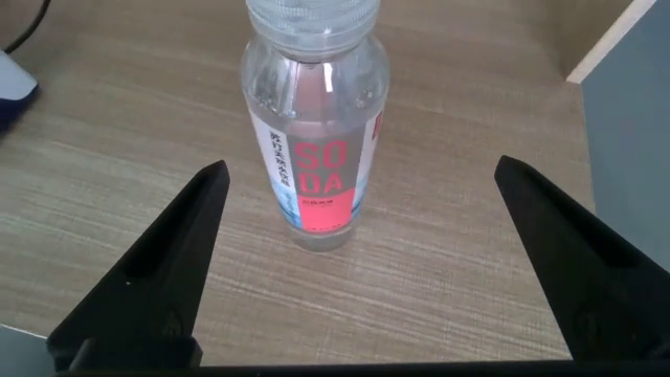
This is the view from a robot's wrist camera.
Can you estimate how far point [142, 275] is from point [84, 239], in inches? about 8.9 in
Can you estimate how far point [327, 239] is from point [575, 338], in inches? about 6.4 in
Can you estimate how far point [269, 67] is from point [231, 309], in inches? about 7.0 in
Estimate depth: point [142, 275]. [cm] about 7.3 cm
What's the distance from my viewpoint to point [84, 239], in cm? about 24.9 cm
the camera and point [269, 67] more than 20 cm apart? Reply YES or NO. NO
